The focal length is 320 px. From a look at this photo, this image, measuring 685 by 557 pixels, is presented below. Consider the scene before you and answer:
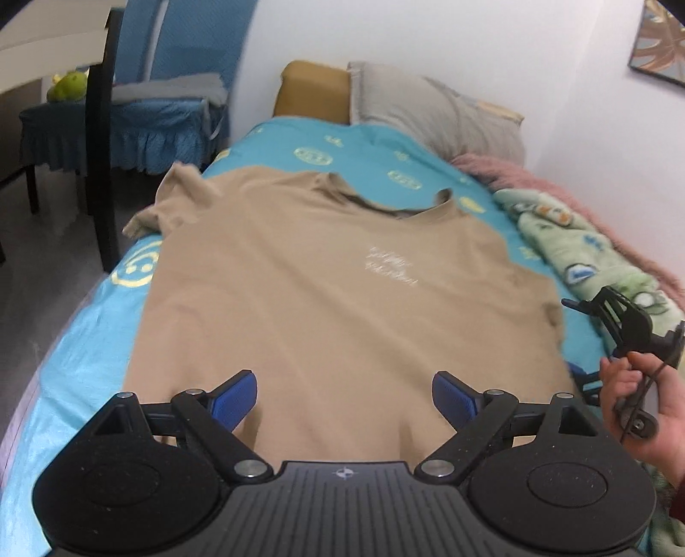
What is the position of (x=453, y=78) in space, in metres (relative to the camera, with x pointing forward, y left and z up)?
(0.934, -0.404, 0.827)

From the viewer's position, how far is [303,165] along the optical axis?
53.9 cm

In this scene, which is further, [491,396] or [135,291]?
[135,291]

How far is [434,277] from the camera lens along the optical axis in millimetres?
351

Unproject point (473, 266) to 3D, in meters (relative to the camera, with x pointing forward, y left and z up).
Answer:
(0.390, -0.166, 0.043)

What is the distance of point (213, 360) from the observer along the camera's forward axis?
206 millimetres

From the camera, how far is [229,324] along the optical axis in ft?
0.77

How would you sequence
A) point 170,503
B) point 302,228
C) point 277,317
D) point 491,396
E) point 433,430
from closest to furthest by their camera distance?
1. point 170,503
2. point 491,396
3. point 433,430
4. point 277,317
5. point 302,228

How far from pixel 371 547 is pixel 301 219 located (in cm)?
35.8

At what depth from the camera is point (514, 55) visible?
0.84 meters

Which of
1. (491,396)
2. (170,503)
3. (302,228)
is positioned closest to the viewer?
(170,503)

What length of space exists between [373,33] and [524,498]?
1.26 m

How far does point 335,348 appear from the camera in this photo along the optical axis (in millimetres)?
245

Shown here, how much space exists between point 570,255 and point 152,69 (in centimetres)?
146.7

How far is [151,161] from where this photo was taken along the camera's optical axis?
2.448 feet

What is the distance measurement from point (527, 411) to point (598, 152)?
4.123 feet

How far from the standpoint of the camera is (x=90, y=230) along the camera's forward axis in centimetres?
80.6

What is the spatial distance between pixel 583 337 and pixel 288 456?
0.52m

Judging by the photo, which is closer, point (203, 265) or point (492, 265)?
point (203, 265)

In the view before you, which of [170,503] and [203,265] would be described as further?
[203,265]

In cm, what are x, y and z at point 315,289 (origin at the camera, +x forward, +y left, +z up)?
(28.1, 2.6, 0.9)

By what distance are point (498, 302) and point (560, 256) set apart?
1.173 feet

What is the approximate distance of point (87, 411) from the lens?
154 millimetres
